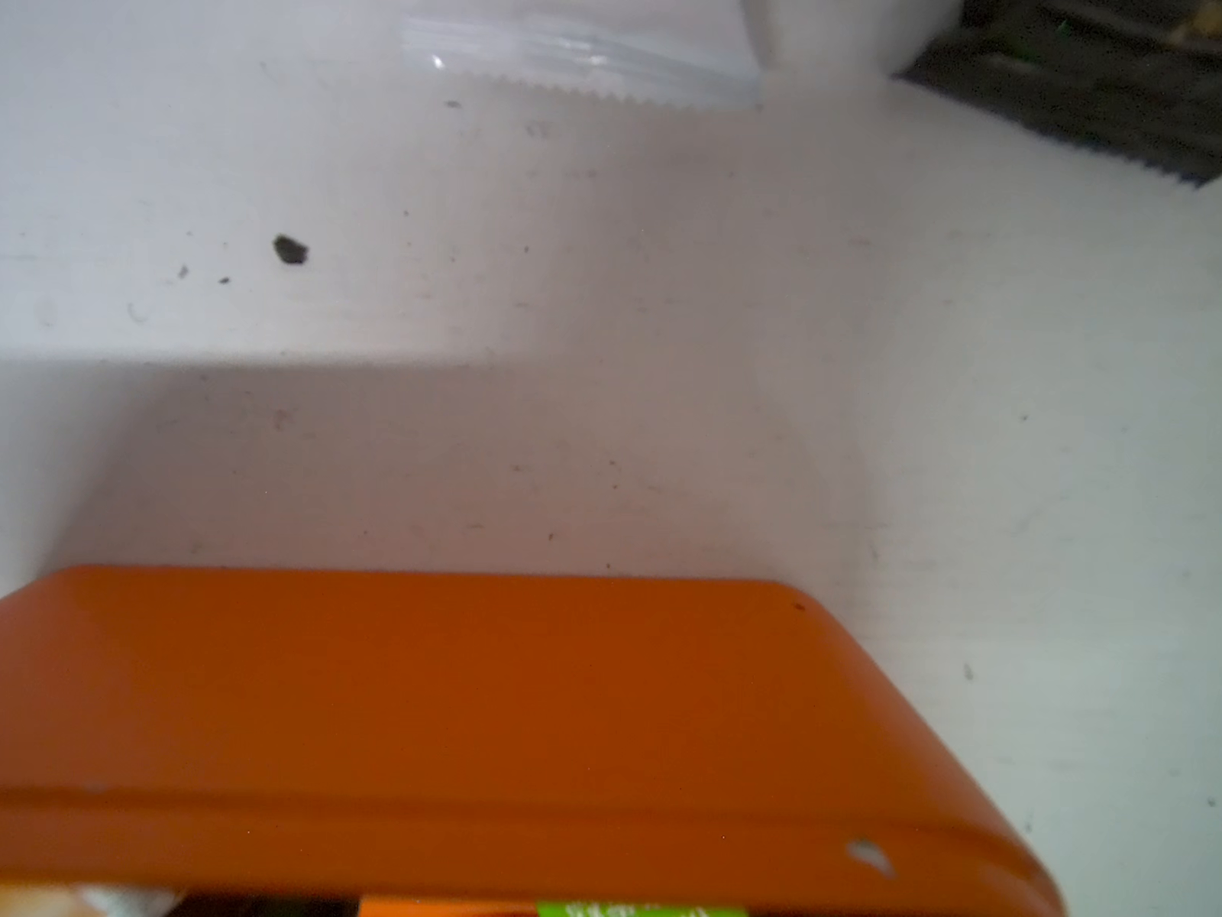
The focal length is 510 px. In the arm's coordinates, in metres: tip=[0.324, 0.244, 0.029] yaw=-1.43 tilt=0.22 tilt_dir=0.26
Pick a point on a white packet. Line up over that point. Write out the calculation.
White packet: at (671, 52)
Going straight down, the gripper lands at: (552, 681)
Offset right in the image ≈ 0.019 m
Offset up in the image ≈ 0.110 m
Image right, in the arm's axes = (cos(yaw), sin(yaw)) = (cos(-1.43), sin(-1.43)) = (0.140, -0.990)
Image up, in the arm's axes = (-sin(yaw), cos(yaw)) = (0.990, 0.140)
Move = offset right * image right + offset up * image up = 0.019 * (0.140, -0.990) + 0.110 * (0.990, 0.140) = (0.112, -0.003) m
Goal = tip + move = (0.324, 0.244) + (0.112, -0.003) = (0.436, 0.241) m
Distance to move = sqrt(0.112^2 + (-0.003)^2) = 0.112 m
Lined up to begin with (within 0.02 m)? 0.112 >= 0.02, so no
